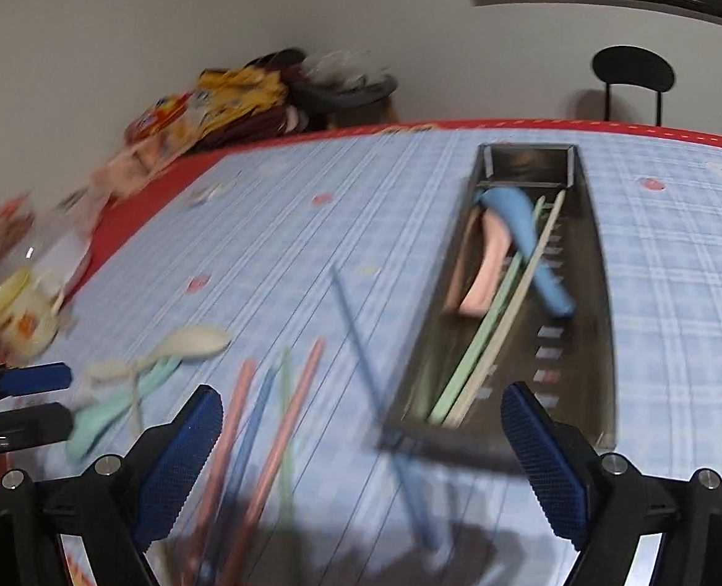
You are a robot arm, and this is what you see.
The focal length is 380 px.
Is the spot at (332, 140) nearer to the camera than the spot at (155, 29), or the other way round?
the spot at (332, 140)
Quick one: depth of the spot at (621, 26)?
71.3 centimetres
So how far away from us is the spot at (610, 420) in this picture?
12.3 centimetres
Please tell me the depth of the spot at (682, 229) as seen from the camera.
23.3 centimetres
